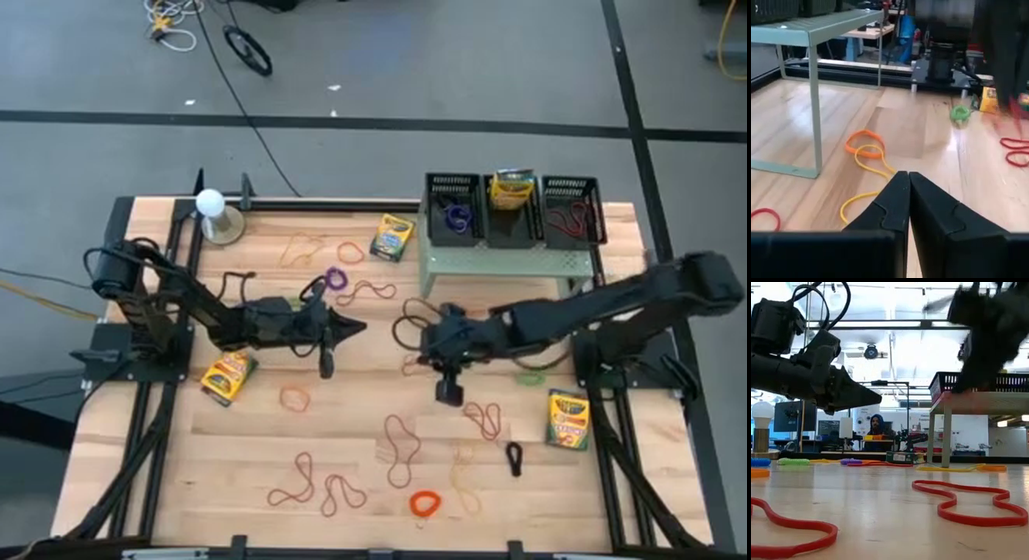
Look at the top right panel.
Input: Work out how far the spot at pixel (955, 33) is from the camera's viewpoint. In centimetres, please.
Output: 47.5 centimetres
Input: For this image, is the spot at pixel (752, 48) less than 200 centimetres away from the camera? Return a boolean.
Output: false
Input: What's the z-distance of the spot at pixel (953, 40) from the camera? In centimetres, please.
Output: 49.1 centimetres
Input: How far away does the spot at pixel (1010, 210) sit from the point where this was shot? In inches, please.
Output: 10.0 inches
